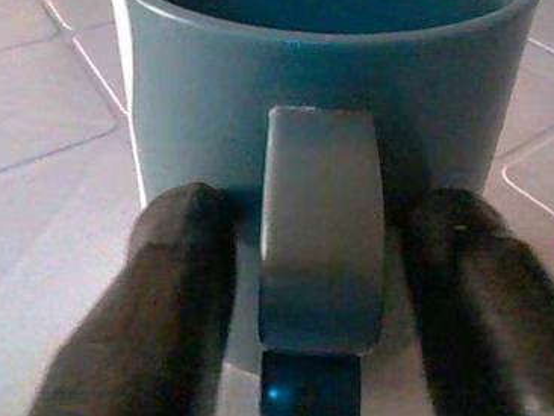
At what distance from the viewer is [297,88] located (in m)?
0.087

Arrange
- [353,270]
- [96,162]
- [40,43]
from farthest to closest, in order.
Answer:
[40,43], [96,162], [353,270]

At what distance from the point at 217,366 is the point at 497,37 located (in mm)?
65

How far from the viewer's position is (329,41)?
0.084 meters

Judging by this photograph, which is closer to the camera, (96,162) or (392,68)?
(392,68)

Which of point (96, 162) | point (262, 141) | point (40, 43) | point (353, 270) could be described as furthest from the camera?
point (40, 43)

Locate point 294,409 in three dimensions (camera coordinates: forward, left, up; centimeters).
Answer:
(8.2, -0.2, -2.6)

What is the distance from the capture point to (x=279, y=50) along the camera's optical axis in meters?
0.085

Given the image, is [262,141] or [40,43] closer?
[262,141]

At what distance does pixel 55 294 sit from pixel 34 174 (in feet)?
0.186

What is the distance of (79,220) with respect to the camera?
0.599 ft

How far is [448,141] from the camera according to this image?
101 mm

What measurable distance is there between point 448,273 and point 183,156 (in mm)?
49

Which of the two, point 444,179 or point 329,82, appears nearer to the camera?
point 329,82

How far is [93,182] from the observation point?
0.648 ft

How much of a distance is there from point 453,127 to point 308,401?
49mm

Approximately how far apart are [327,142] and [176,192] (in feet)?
0.087

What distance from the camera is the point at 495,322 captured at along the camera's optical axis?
66 mm

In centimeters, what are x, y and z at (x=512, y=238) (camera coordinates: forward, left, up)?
(8.1, -3.1, -0.4)

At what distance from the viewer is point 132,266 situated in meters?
0.075

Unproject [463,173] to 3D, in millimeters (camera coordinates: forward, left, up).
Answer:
(110, -34, 6)

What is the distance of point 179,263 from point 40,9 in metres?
0.293

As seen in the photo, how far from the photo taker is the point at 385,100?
89mm
